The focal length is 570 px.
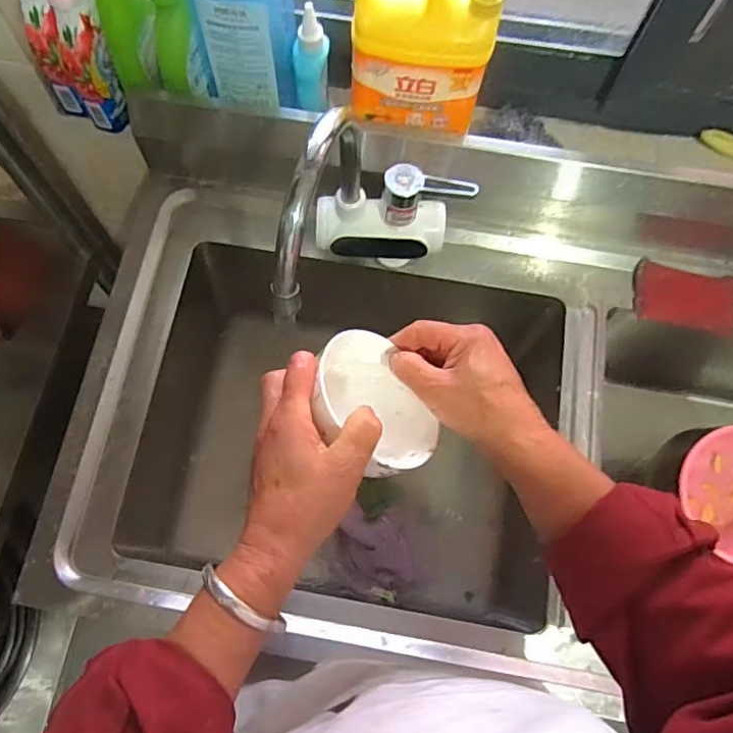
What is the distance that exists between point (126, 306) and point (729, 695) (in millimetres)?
696

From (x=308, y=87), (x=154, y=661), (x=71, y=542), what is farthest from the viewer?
(x=308, y=87)

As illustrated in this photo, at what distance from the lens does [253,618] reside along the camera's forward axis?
0.327m

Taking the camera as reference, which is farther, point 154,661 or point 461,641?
point 461,641

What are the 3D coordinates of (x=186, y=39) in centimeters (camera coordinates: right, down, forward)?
(-20.4, -36.5, 64.8)

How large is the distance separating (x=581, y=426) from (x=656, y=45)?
17.17 inches

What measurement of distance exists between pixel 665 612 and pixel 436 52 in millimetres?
546

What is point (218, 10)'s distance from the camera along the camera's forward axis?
611 mm

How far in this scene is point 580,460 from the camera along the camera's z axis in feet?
1.251

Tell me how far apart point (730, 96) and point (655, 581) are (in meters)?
0.663

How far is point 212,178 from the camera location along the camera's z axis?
79.2cm

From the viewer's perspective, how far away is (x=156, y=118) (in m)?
0.724

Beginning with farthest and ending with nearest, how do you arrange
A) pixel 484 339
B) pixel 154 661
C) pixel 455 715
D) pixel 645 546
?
pixel 484 339, pixel 645 546, pixel 154 661, pixel 455 715

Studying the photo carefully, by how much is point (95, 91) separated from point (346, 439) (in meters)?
0.578

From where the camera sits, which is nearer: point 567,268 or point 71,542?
point 71,542

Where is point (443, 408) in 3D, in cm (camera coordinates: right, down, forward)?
(5.4, 3.1, 41.3)

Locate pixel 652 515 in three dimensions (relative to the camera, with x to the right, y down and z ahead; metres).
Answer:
(0.173, 0.092, 0.355)

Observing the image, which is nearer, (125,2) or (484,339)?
(484,339)

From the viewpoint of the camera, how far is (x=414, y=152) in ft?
2.486

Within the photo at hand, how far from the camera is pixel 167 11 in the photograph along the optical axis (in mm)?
621

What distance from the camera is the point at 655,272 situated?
2.505 feet

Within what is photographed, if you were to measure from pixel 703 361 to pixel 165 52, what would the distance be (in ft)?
2.968

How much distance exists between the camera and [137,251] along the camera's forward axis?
736 millimetres
